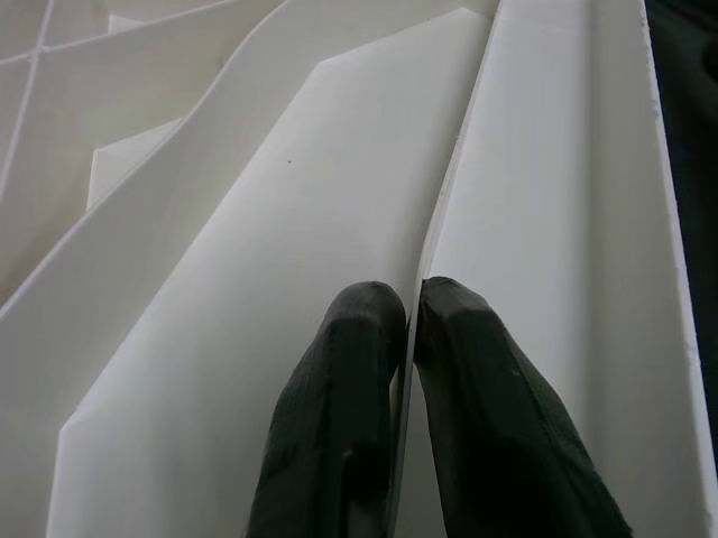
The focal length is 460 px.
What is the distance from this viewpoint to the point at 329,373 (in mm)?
62

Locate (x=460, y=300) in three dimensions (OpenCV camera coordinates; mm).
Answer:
(18, 6, 85)

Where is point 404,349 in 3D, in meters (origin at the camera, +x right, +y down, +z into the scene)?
(0.008, 0.016, 0.087)

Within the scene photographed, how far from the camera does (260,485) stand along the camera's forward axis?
0.071 meters

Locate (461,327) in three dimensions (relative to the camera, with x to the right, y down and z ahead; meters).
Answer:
(0.015, 0.009, 0.070)

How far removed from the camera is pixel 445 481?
0.240 ft

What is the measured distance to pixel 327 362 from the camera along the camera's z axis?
2.50 inches

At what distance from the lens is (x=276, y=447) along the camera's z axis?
0.063m

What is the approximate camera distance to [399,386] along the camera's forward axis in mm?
86

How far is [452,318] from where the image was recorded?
73mm

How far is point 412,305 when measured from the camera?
0.099m

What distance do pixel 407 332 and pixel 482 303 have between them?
0.018 metres

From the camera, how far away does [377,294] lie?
0.287 feet
